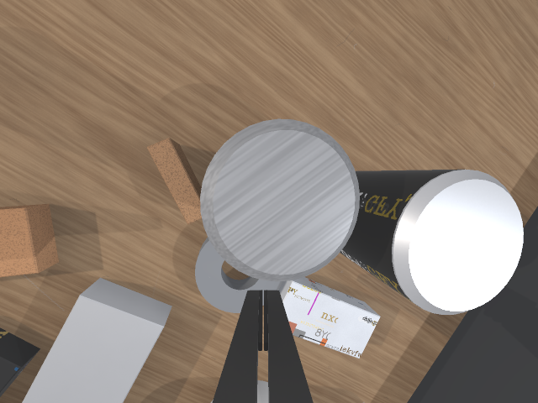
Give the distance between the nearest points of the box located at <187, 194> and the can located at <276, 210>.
0.8 cm
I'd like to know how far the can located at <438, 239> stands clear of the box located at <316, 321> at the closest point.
3.7 cm
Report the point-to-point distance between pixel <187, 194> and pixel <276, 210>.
10.3 cm
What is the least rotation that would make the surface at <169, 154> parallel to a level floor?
0°
